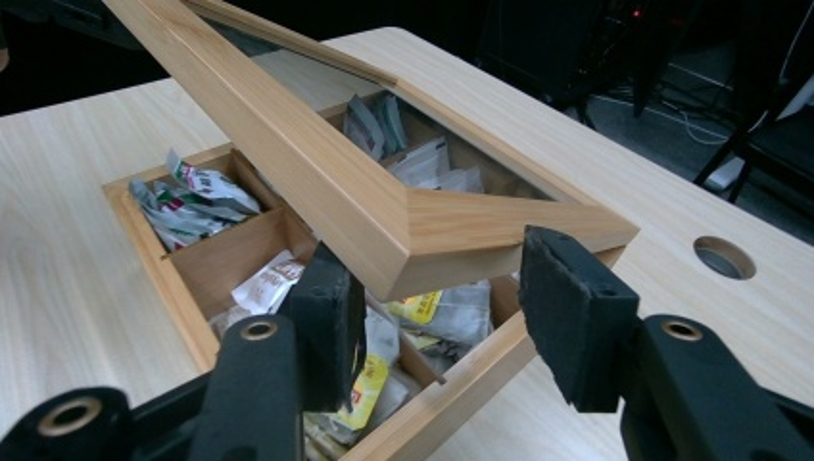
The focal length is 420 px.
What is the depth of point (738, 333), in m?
0.305
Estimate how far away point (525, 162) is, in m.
0.293
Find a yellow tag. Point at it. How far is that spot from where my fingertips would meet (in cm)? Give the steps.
Where the fingertips would meet: pixel (439, 262), depth: about 11.2 cm
Yellow tag: pixel (369, 385), depth: about 18.5 cm
Forward = object depth - fingertip depth = 18.5 - 11.2 = 7.3 cm
Right of the fingertips: about -2.5 cm
Down from the fingertips: about 6.0 cm
Distance = sqrt(forward^2 + right^2 + down^2) = sqrt(7.3^2 + (-2.5)^2 + 6.0^2) = 9.8 cm
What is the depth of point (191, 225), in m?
0.232
